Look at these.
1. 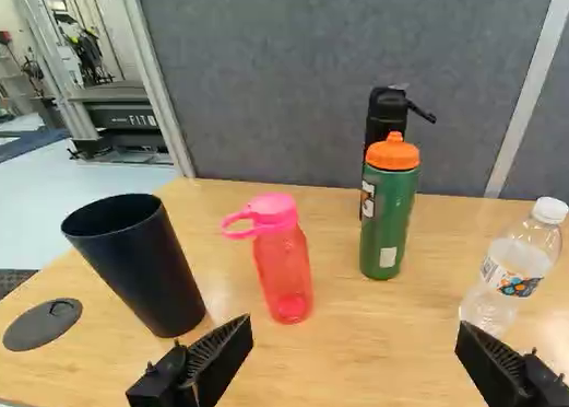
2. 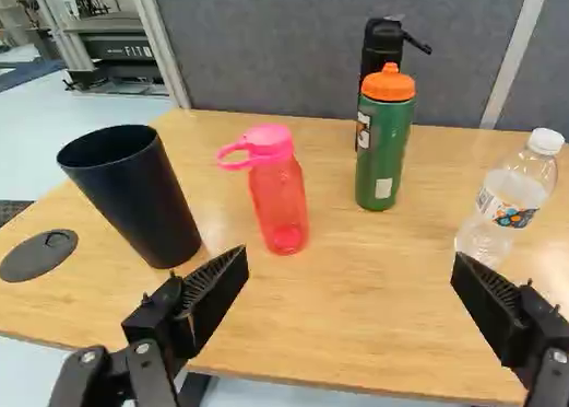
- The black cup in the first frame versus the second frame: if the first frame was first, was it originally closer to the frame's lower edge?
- yes
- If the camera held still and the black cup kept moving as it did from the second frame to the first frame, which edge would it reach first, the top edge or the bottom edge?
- the bottom edge
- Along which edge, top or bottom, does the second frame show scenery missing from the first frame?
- bottom
